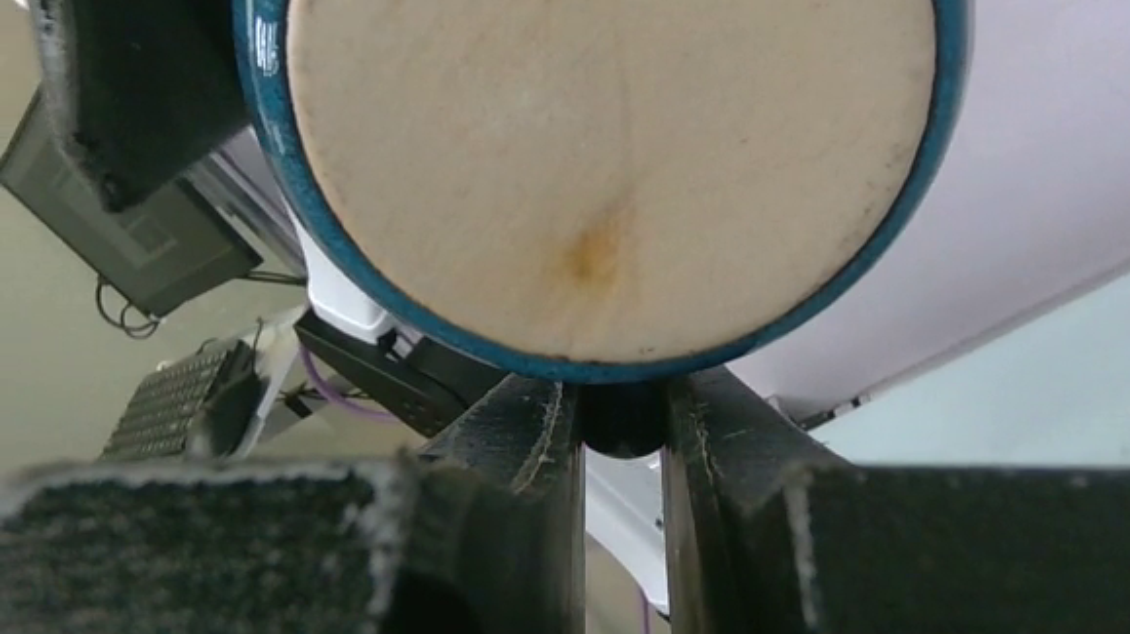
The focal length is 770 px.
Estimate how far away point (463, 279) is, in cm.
8.5
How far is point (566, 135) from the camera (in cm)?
8.0
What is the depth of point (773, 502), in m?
0.04
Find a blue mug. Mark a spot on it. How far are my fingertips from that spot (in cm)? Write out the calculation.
Where the fingertips would meet: at (627, 321), depth ~ 14.9 cm
Blue mug: at (605, 36), depth ~ 7.6 cm
Forward = object depth - fingertip depth = 7.6 - 14.9 = -7.3 cm
Right of the fingertips ~ -0.2 cm
Down from the fingertips ~ -3.7 cm
Straight-line distance = sqrt(forward**2 + right**2 + down**2) = sqrt((-7.3)**2 + (-0.2)**2 + (-3.7)**2) = 8.2 cm
